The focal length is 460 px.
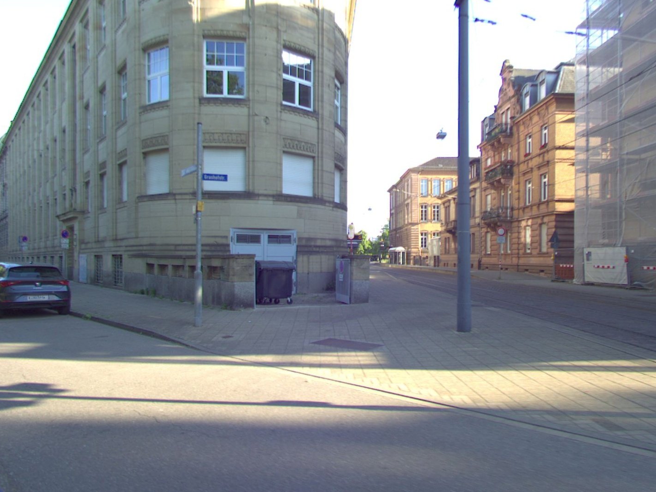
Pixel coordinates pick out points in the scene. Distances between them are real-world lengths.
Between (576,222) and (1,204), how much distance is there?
7314 cm

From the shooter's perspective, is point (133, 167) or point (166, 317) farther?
point (133, 167)

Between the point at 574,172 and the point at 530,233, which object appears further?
the point at 530,233

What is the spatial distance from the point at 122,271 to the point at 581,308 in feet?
59.1

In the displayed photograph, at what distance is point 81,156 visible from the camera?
1088 inches

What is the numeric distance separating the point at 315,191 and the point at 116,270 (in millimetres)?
10193

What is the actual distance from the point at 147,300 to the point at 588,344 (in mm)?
14646

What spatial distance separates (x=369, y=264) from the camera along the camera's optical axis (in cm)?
1411

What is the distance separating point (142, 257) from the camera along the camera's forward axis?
19.0 m

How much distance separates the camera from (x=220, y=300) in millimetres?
13048

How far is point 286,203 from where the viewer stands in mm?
18828

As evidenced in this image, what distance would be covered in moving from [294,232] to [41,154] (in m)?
31.4

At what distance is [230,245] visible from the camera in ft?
59.5

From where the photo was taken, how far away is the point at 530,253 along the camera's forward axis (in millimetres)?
35117

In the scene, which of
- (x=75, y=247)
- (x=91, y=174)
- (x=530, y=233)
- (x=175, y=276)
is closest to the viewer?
(x=175, y=276)

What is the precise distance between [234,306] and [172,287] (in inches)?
174

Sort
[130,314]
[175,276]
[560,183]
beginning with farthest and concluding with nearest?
[560,183], [175,276], [130,314]

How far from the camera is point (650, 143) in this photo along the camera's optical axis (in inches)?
783

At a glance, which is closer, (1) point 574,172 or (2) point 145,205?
(2) point 145,205

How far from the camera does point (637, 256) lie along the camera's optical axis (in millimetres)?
20574

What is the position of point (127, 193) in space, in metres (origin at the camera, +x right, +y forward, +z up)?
(-8.61, 20.28, 2.20)

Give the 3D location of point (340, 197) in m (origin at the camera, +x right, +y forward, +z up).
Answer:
(0.64, 22.91, 2.35)

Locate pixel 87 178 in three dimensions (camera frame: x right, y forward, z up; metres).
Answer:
(-13.53, 26.65, 3.71)
